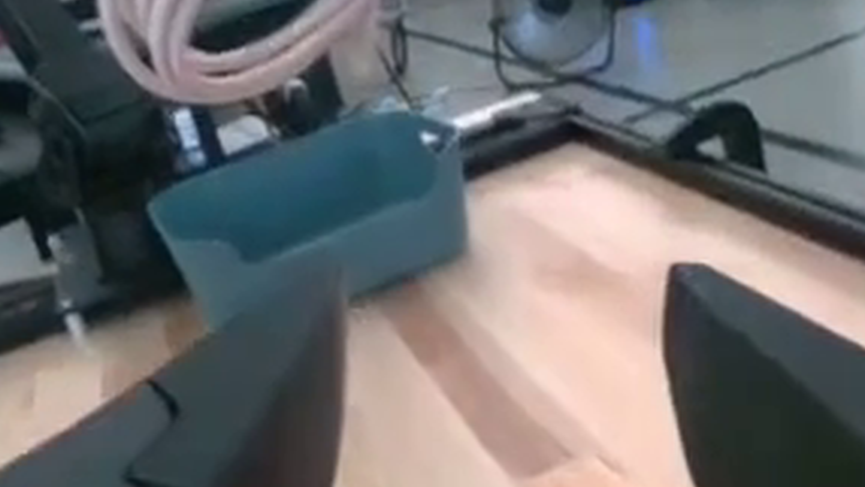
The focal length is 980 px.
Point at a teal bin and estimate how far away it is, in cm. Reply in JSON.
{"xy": [343, 201], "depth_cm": 74.3}
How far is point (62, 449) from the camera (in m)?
0.065
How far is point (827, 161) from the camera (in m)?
2.946
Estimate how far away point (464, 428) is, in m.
0.465
